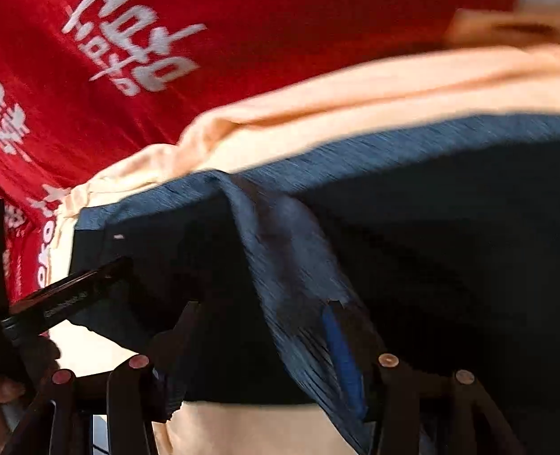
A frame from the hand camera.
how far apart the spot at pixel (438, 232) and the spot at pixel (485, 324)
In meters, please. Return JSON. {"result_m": 0.056}
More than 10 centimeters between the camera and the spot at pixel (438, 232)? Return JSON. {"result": true}
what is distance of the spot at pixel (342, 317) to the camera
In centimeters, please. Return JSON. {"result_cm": 9.8}
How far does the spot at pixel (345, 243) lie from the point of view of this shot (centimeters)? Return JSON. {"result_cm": 15.4}
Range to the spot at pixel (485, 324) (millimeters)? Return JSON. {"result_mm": 105}
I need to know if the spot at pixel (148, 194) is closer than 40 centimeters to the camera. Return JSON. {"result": true}
